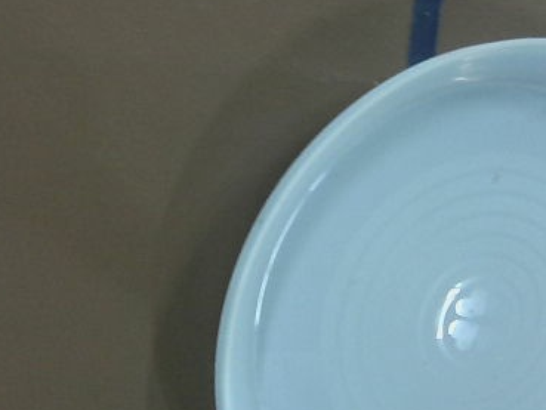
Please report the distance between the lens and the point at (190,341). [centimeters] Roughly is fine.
It's roughly 21 cm from the lens.
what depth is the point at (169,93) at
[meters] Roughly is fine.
It's 0.20 m away.
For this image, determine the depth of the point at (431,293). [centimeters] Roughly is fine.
The camera is 24 cm from the point at (431,293).
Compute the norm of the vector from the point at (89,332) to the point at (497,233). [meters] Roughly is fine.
0.14 m
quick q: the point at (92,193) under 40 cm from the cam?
yep
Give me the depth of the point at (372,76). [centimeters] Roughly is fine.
Its depth is about 22 cm.
